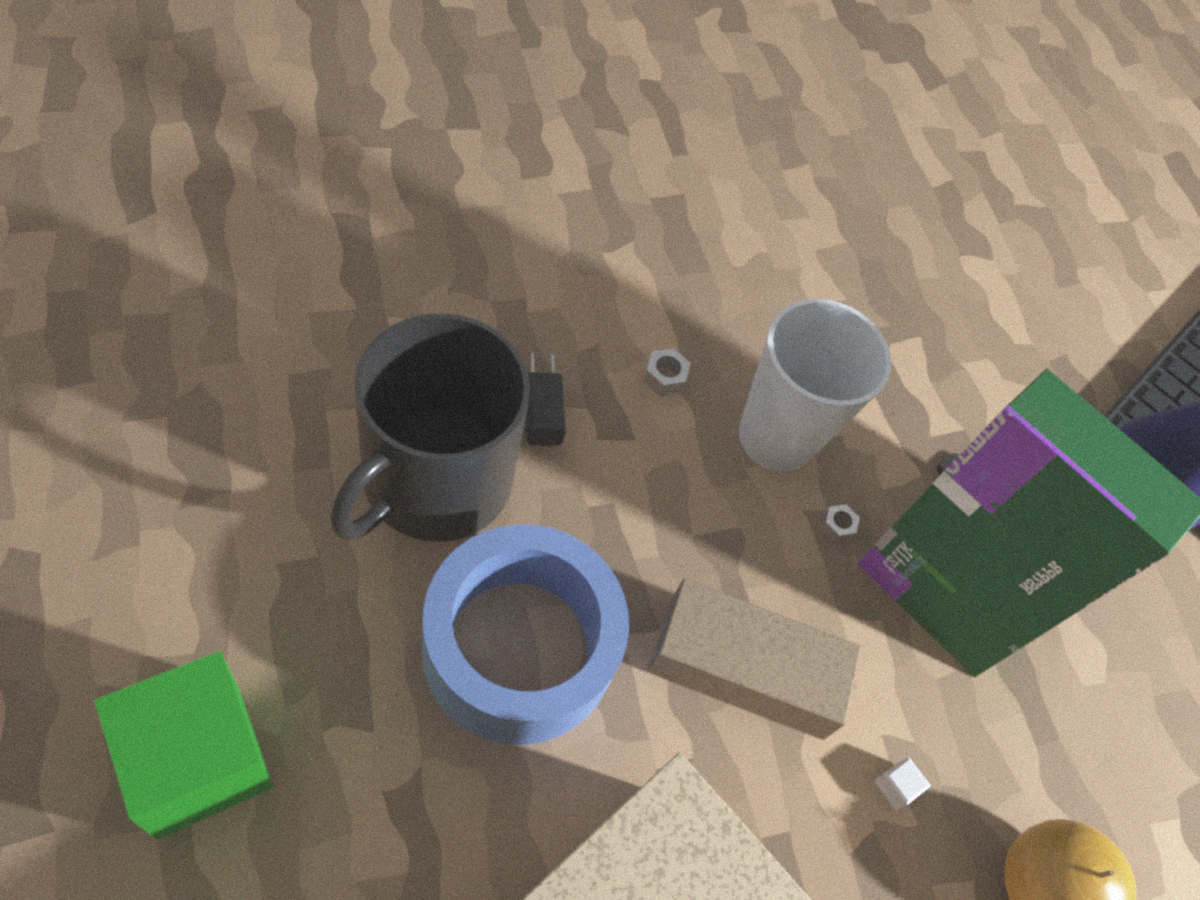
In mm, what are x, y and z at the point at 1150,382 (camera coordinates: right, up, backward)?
(380, 47, -720)

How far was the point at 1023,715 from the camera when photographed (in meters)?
0.598

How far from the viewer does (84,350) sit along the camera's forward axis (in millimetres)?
617

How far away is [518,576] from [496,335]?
0.441 ft

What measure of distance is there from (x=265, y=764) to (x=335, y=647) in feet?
0.226

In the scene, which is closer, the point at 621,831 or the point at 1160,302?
the point at 621,831

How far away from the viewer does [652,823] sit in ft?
1.498

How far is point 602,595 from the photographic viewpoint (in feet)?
1.777

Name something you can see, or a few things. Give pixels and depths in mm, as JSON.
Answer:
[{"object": "cup", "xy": [822, 366], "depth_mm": 636}]

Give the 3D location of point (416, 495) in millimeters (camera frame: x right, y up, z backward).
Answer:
(-96, -24, -545)

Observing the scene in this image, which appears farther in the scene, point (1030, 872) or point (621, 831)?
point (1030, 872)

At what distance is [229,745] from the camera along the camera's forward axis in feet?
1.538

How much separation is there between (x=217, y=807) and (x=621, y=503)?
10.68 inches

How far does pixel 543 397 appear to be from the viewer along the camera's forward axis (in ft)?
2.060

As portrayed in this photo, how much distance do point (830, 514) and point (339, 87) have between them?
1.515 feet

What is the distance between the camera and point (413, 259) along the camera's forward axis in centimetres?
68.8

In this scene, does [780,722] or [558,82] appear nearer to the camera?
[780,722]

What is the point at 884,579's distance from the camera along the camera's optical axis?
2.023 feet
